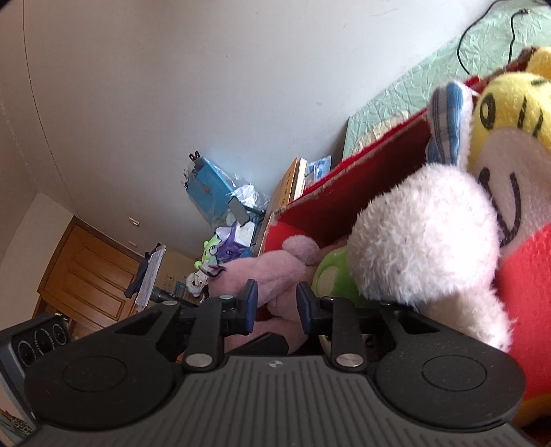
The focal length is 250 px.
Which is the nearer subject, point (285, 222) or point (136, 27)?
point (285, 222)

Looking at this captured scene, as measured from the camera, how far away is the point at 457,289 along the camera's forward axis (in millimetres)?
74

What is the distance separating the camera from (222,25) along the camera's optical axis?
436mm

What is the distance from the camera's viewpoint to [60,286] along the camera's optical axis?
5.595 feet

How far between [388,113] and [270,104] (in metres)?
0.304

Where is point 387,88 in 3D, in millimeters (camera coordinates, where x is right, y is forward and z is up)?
(239, 465, 290)

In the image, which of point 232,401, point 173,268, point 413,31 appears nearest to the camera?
point 232,401

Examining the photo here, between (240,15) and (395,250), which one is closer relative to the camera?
(395,250)

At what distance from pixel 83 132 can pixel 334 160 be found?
1.052 metres

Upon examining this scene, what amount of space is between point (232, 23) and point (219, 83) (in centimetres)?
17.6

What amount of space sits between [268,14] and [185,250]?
1.493 m

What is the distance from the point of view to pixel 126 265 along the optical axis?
2.177 metres

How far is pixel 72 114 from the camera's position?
2.502ft

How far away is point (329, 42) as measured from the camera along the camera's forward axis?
427 millimetres

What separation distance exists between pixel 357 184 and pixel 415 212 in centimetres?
12.1

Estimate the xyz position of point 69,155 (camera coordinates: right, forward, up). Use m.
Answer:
(-1.154, 1.046, 0.372)

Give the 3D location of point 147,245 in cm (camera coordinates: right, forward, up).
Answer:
(-101.9, 184.7, -17.9)

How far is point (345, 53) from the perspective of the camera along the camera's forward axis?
0.437 m

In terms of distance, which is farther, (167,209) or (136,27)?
(167,209)

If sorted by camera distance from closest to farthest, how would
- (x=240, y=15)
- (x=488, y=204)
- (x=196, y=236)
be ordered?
(x=488, y=204)
(x=240, y=15)
(x=196, y=236)

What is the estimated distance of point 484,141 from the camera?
84mm

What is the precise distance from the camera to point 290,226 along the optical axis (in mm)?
282

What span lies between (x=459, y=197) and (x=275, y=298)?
149 mm
